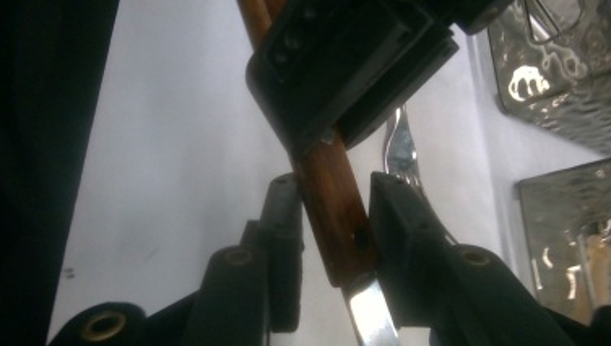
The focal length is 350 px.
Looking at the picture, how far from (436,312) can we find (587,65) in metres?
0.221

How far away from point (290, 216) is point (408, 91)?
1.65 inches

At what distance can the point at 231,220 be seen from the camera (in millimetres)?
128

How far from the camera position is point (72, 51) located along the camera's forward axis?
116mm

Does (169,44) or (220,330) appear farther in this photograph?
(169,44)

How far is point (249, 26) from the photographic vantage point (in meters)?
0.092

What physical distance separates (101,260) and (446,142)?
185 millimetres

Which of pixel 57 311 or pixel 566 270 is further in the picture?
pixel 566 270

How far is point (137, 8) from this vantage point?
0.130 metres

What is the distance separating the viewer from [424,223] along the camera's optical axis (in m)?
0.072

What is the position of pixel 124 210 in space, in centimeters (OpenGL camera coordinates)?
(-5.7, -1.2, -11.1)

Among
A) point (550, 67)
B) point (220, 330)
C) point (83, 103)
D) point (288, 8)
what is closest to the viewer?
point (220, 330)

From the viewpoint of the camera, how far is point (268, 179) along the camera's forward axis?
141 mm

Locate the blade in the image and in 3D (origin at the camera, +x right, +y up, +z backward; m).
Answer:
(376,327), at (0.014, -0.031, -0.071)

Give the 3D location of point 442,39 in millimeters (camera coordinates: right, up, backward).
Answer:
(30, 30, -78)

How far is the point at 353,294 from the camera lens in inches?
2.87

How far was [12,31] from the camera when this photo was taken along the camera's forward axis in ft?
0.356

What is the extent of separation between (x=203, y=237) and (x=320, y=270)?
49 millimetres
